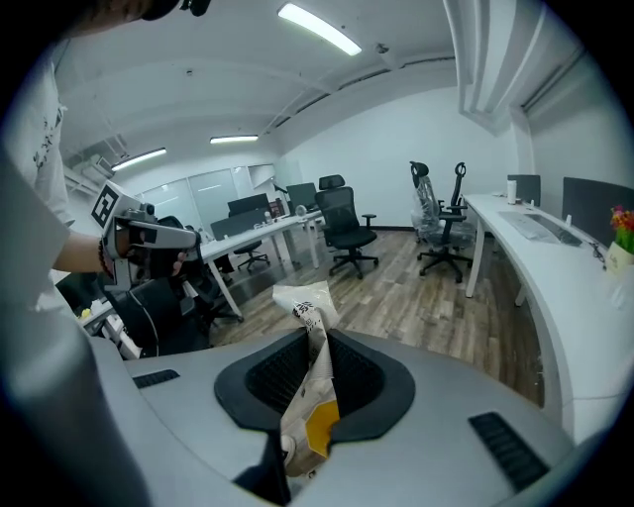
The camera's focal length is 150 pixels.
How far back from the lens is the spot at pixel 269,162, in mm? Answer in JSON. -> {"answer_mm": 4147}
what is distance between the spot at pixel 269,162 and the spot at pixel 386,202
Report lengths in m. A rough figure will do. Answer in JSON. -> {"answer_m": 3.70}
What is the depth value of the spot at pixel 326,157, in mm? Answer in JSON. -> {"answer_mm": 3241}
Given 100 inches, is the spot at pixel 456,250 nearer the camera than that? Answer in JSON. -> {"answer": true}
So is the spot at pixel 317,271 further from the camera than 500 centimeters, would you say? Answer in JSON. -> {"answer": false}
